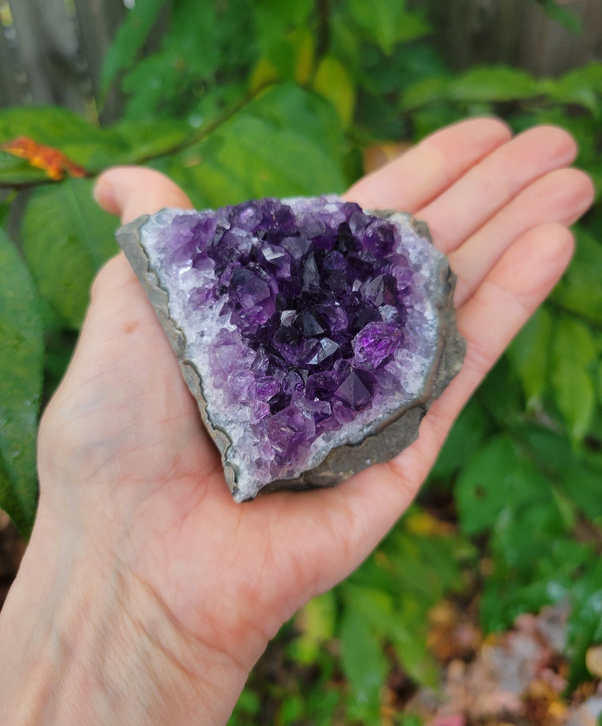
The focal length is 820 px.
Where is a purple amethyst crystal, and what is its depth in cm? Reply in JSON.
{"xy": [301, 330], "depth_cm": 20.0}
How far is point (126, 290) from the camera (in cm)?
21.5
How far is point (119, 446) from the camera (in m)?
0.19
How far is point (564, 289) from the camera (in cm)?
25.4
